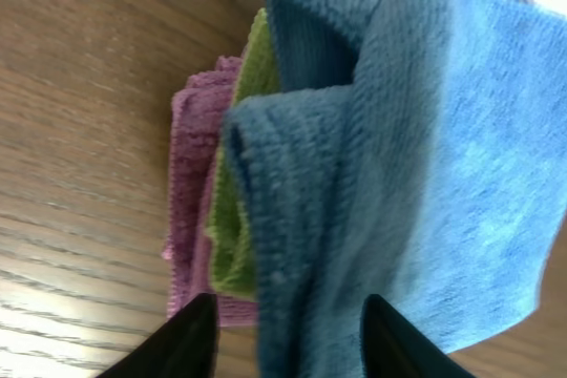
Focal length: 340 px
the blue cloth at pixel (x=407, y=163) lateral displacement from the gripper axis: 3.6 cm right
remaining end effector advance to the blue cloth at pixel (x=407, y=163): 2.0 cm
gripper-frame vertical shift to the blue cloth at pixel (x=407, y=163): 3.6 cm up
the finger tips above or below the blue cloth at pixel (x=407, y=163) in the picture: below
